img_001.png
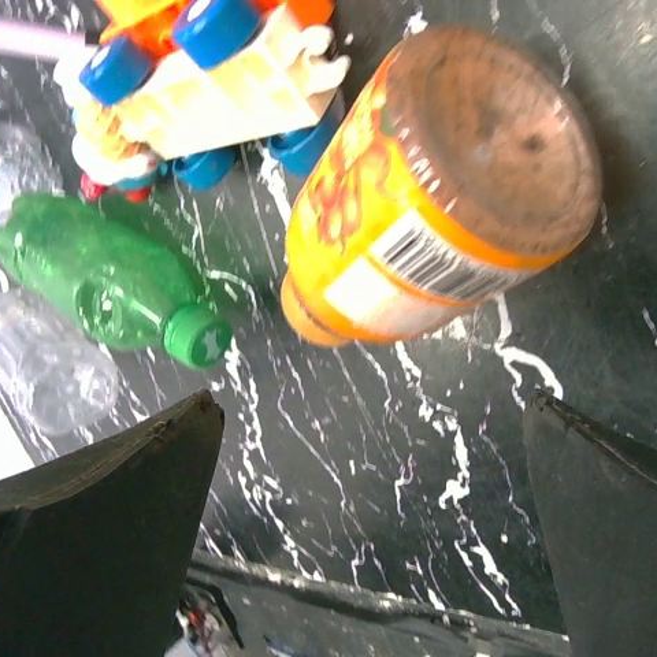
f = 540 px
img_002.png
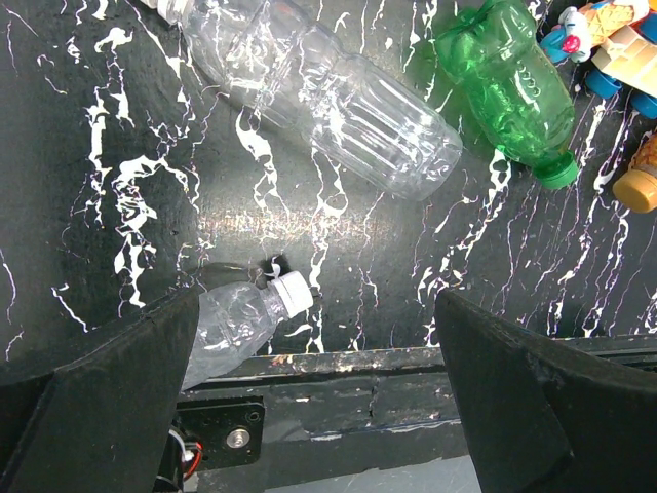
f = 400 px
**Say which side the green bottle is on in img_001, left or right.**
left

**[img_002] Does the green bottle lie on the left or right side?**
right

